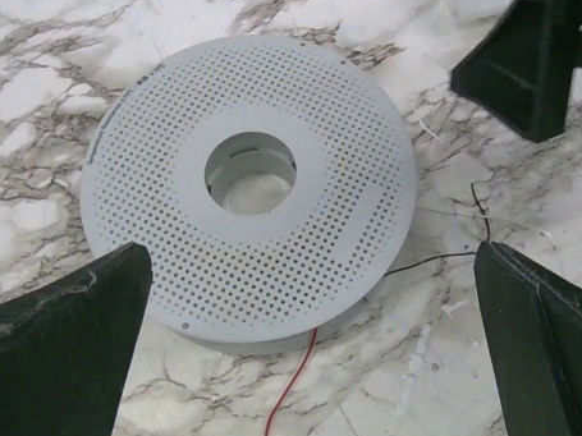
Input: Please report the left/right offset of the perforated white spool at [264, 274] from the gripper. Give it in cm. Number only. Count right as positive.
Output: -3.6
